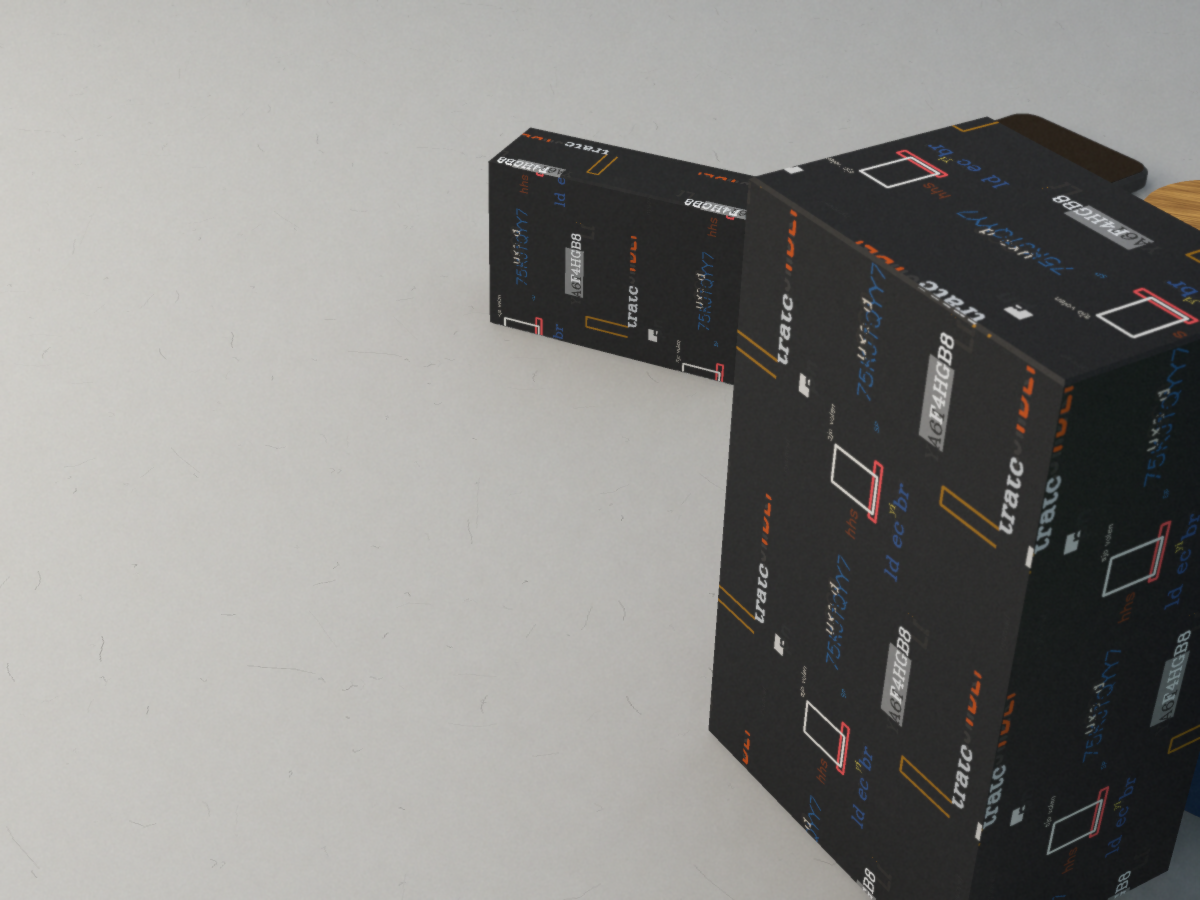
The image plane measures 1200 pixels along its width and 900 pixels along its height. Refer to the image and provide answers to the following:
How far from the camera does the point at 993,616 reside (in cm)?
37.4

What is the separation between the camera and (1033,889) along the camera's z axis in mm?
423

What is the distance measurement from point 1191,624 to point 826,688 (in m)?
0.082

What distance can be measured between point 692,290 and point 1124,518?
10.66 inches

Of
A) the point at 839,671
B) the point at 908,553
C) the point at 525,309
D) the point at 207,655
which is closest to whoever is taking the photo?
the point at 908,553

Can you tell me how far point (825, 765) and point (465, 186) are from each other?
1.224 ft

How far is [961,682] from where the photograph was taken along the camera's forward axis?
1.278 ft

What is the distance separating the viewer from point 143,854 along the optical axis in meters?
0.452

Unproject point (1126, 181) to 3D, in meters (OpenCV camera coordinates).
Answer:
(0.209, -0.107, 0.757)

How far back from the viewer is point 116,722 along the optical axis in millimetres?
490

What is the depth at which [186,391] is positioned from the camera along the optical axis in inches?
24.56

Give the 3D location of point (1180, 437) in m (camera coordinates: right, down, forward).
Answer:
(0.111, -0.002, 0.366)

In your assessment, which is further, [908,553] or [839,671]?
[839,671]

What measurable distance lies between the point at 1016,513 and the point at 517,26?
0.593 meters

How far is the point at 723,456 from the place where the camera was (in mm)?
599

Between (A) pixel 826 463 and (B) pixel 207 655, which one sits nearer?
(A) pixel 826 463

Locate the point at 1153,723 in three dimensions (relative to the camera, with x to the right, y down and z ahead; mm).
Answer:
(121, 60, 415)

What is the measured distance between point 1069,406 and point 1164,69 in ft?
1.920

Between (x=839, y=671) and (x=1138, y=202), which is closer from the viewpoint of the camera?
(x=1138, y=202)

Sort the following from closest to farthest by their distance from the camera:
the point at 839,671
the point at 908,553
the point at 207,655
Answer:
the point at 908,553, the point at 839,671, the point at 207,655

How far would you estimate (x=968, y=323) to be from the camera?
35.6 cm

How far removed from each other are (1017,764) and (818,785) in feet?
0.227

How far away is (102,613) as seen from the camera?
0.527 m
